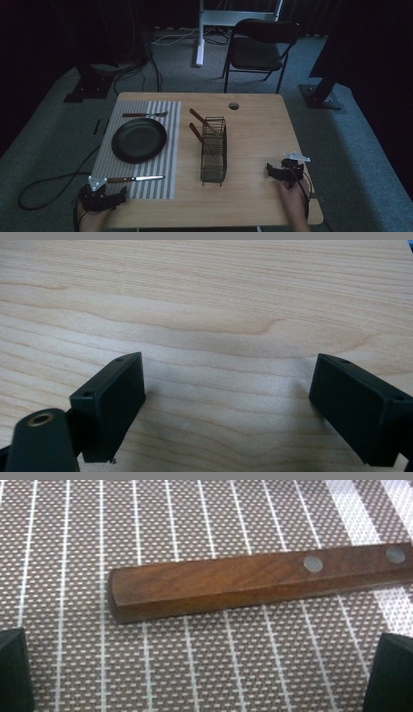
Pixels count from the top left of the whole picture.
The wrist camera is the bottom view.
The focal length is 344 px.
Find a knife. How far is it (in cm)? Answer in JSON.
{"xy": [274, 580], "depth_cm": 10.0}
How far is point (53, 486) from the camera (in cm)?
13.2
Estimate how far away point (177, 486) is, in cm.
13.3
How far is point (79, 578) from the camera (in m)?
0.11
